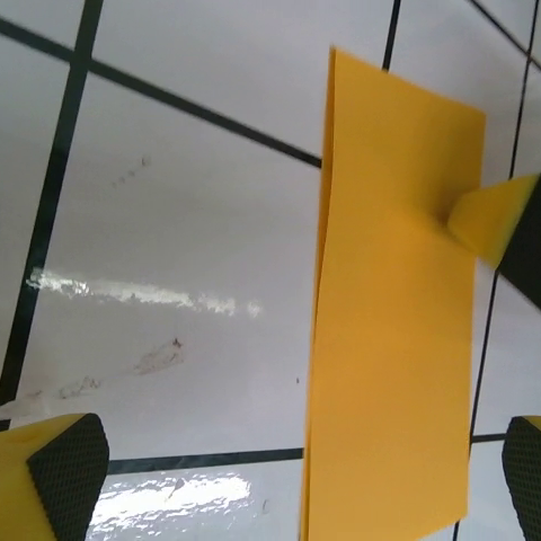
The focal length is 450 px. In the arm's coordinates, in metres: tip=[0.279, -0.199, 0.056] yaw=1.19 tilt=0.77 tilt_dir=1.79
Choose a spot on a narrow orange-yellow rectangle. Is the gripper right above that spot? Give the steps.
Narrow orange-yellow rectangle: at (397, 317)
Where the gripper would land: (202, 381)
Offset right in the picture: about 0.085 m
Offset up in the picture: about 0.011 m
Picture right, in the arm's axes = (cos(yaw), sin(yaw)) = (cos(1.19), sin(1.19)) = (0.372, 0.928)
Picture up, in the arm's axes = (-sin(yaw), cos(yaw)) = (-0.928, 0.372)
Move = offset right * picture right + offset up * picture up = 0.085 * (0.372, 0.928) + 0.011 * (-0.928, 0.372) = (0.021, 0.083) m
New position = tip + move = (0.279, -0.199) + (0.021, 0.083) = (0.300, -0.116) m
Distance to move = sqrt(0.021^2 + 0.083^2) = 0.086 m
Lined up (within 0.02 m)? 0.086 >= 0.02, so no
